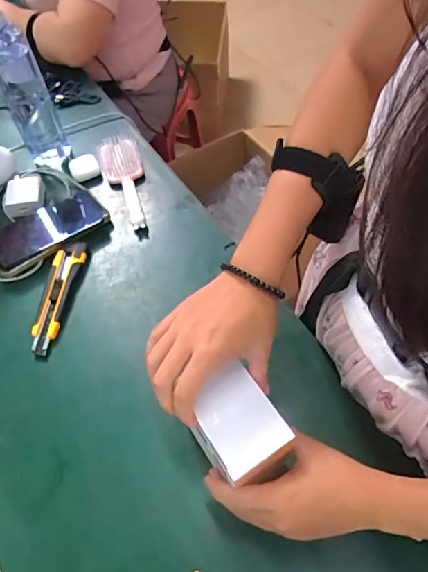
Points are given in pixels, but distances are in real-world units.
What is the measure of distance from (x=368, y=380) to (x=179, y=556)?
0.795 feet

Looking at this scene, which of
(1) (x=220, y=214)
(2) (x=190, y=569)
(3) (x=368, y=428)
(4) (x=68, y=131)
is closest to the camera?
(2) (x=190, y=569)

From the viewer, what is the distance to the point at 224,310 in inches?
14.79

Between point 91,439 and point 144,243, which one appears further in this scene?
point 144,243

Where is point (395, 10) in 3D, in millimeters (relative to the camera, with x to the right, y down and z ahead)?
(120, -181, 294)

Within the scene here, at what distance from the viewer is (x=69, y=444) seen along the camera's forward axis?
19.64 inches

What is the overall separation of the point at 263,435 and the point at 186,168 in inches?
38.75

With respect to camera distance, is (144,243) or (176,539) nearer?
(176,539)

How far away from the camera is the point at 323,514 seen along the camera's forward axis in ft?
1.250

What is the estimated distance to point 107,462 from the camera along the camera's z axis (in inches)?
19.35

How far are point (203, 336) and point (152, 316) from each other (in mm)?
218

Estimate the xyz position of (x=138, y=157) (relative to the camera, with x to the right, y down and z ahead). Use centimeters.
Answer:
(-11.8, -19.9, 70.1)

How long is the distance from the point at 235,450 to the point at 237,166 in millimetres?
1065

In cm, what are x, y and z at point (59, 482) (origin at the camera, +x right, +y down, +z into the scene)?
(-15.9, 20.1, 48.0)

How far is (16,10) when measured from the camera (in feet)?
2.666

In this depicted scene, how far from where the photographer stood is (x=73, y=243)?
0.616 meters

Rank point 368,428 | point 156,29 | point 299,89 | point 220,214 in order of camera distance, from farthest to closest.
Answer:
point 299,89 > point 220,214 > point 156,29 > point 368,428

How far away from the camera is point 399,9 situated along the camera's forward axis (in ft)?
0.951

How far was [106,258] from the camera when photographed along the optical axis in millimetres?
620

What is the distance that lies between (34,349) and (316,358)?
332mm

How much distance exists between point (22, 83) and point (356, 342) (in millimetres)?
570

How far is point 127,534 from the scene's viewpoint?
45.3 centimetres
